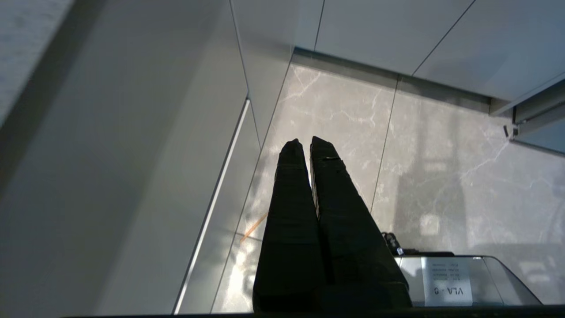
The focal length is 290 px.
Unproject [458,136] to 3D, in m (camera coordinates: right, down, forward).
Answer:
(0.596, -0.087, 0.948)

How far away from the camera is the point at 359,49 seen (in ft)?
2.794

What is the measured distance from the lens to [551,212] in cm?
89.5

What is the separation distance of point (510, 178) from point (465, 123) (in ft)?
0.731

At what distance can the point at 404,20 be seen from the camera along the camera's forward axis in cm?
71.2

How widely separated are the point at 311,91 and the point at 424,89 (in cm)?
39.2

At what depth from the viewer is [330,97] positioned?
38.37 inches

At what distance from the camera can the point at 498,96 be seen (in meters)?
0.872

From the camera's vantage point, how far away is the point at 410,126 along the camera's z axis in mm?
954

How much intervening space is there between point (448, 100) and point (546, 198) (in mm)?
433

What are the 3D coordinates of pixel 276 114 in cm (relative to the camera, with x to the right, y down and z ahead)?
(-1.2, -15.9, 95.7)

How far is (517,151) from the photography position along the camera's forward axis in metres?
0.938

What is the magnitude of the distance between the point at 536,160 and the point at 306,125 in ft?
2.518

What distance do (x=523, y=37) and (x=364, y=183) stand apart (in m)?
0.531

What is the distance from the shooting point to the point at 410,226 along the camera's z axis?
88.4cm

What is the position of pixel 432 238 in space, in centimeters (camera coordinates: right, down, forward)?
(47.0, 23.5, 87.7)

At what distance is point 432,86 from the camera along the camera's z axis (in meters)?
0.985

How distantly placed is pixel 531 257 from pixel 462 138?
0.415 metres
